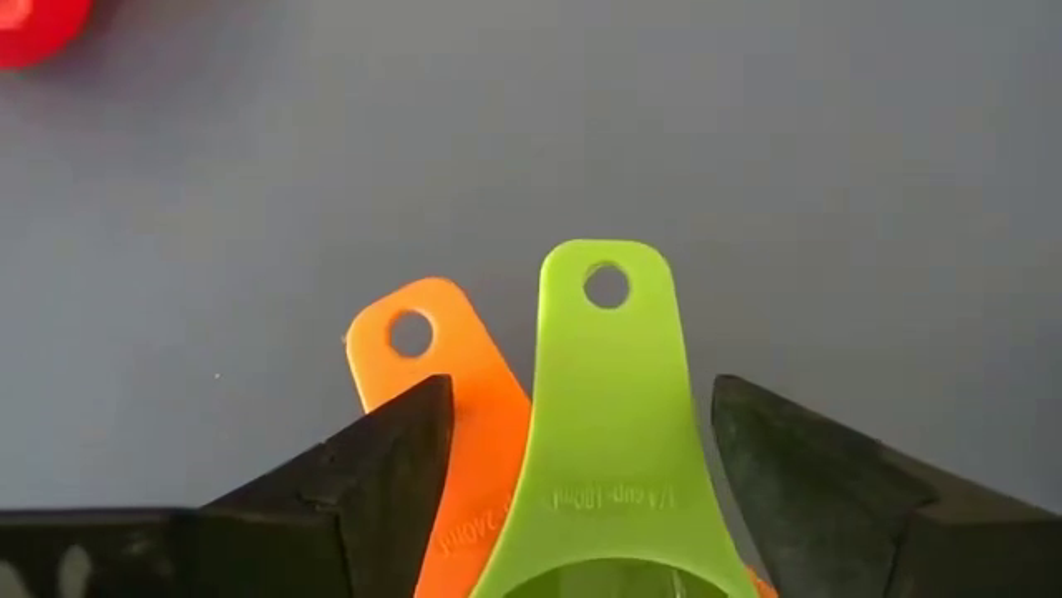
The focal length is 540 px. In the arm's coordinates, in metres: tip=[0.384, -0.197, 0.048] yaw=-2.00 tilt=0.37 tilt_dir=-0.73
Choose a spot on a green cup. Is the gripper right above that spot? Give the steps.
Green cup: at (601, 399)
Where the gripper would land: (585, 397)
Gap right in the picture ~ 0.002 m
Gap up in the picture ~ 0.000 m
Picture right, in the arm's axes = (cos(yaw), sin(yaw)) = (cos(-2.00), sin(-2.00)) = (-0.416, -0.909)
Picture up, in the arm's axes = (-sin(yaw), cos(yaw)) = (0.909, -0.416)
Move = gap right * picture right + gap up * picture up = 0.002 * (-0.416, -0.909) + 0.000 * (0.909, -0.416) = (-0.001, -0.002) m
Goal = tip + move = (0.384, -0.197) + (-0.001, -0.002) = (0.383, -0.199) m
Length of the move = sqrt((-0.001)**2 + (-0.002)**2) = 0.002 m
Lined up (within 0.02 m)? 0.002 < 0.02, so yes
